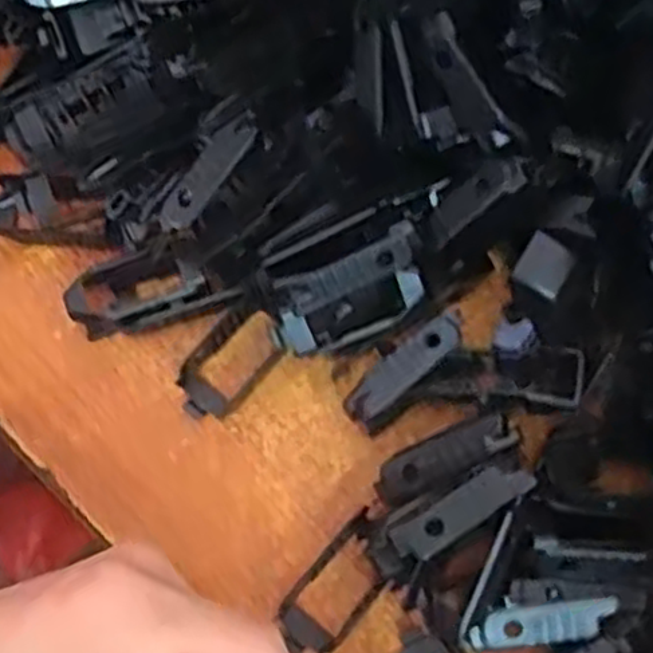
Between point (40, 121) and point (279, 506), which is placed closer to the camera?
point (279, 506)

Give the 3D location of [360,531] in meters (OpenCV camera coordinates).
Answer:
(0.011, 0.066, 0.281)

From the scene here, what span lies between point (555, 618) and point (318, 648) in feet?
0.245

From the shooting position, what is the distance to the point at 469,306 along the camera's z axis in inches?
12.31

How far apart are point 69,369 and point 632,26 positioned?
21.5 centimetres

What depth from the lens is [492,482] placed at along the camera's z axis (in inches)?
10.96

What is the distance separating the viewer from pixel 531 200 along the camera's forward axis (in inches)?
11.49

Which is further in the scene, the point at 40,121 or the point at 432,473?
the point at 40,121

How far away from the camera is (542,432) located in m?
0.280

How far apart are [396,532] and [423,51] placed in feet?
0.492

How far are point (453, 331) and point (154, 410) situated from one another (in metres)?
0.104

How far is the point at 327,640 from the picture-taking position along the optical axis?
0.275 m

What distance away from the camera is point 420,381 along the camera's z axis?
0.931 feet

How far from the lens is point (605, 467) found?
0.891ft

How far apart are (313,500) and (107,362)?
3.36 inches

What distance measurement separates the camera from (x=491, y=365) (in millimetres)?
285

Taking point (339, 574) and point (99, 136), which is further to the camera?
point (99, 136)

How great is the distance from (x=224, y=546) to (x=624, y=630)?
129mm

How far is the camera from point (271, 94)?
294 millimetres

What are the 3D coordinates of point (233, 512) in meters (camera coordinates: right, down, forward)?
(-0.031, 0.062, 0.290)

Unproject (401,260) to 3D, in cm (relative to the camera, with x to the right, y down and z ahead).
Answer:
(2.4, -2.0, 28.0)
